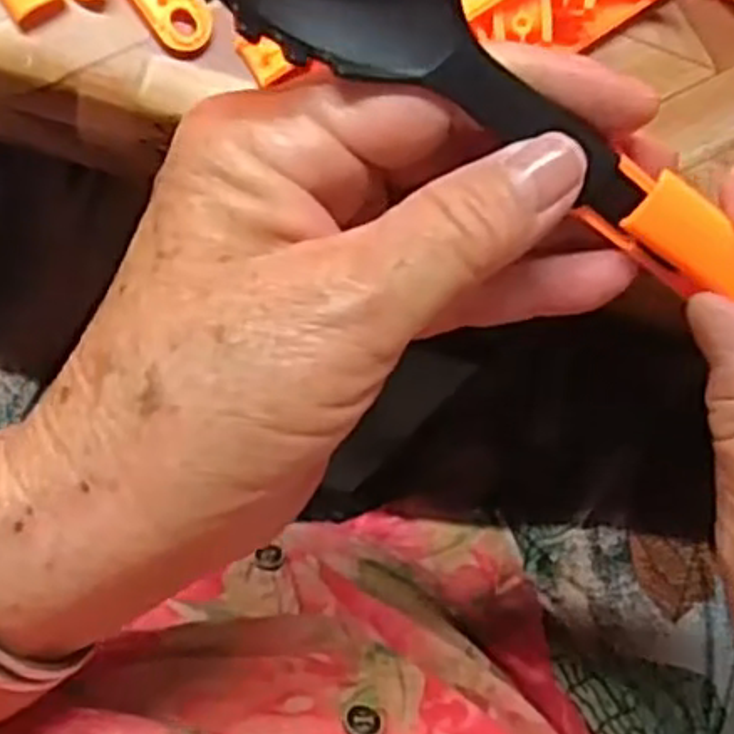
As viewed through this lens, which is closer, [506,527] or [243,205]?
[243,205]

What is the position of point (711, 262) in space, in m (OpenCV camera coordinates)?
(0.070, -0.022, 0.209)

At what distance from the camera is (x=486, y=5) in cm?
25.3

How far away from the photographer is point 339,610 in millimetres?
366

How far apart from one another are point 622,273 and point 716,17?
0.362 ft

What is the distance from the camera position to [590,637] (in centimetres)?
42.0

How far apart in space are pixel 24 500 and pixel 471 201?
10.0 cm

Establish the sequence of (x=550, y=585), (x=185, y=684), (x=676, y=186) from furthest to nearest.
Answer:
(x=550, y=585)
(x=185, y=684)
(x=676, y=186)

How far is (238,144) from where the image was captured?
0.630 ft

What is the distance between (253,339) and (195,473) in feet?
0.088

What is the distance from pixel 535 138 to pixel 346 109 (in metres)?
0.037

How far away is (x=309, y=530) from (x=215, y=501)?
0.243m

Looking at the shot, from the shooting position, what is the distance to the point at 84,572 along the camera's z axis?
188mm

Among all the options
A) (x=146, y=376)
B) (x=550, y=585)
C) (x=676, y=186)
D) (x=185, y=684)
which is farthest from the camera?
(x=550, y=585)

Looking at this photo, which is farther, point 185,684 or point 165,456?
point 185,684

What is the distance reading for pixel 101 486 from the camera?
183 mm

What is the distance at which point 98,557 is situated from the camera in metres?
0.187

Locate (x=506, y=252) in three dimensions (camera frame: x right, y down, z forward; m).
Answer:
(0.026, -0.022, 0.193)

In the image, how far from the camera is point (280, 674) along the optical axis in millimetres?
291

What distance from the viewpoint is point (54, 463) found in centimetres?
18.5

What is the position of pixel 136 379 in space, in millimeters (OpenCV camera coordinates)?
(-41, 2, 180)

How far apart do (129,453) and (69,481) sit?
1.3cm

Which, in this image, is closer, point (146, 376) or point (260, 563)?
point (146, 376)
